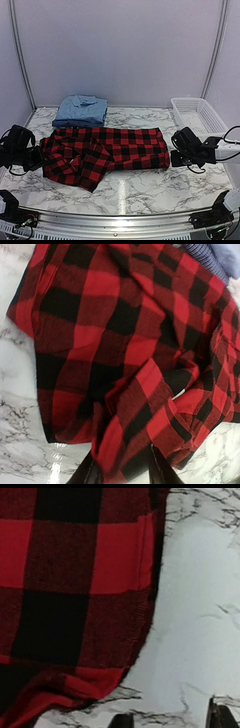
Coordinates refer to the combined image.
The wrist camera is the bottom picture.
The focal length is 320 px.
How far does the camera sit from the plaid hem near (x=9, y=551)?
Approximately 0.172 m.

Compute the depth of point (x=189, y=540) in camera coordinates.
Approximately 0.171 m.

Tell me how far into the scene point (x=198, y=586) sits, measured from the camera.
Approximately 0.169 m.

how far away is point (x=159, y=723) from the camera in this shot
Approximately 0.166 m.

